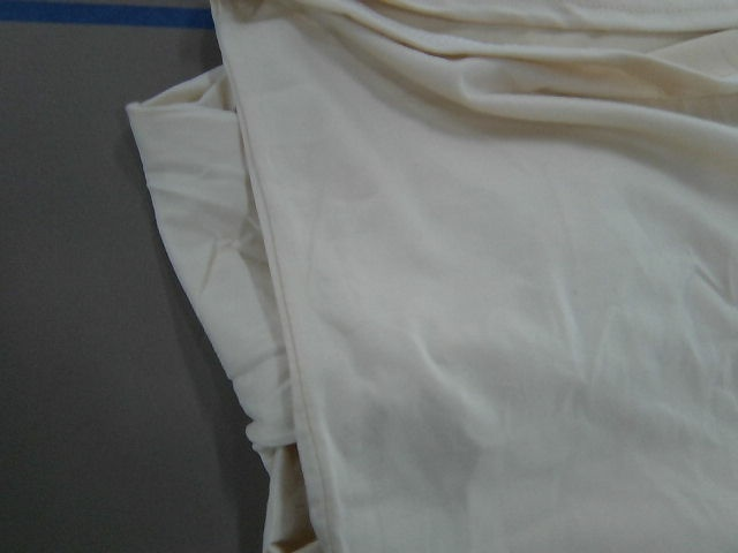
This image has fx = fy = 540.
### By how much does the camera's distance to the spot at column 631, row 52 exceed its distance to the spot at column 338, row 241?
40mm

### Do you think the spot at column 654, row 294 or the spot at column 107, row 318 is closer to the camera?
the spot at column 107, row 318

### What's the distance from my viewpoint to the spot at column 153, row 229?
197mm

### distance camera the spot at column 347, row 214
211mm

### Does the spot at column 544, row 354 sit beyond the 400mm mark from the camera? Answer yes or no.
no

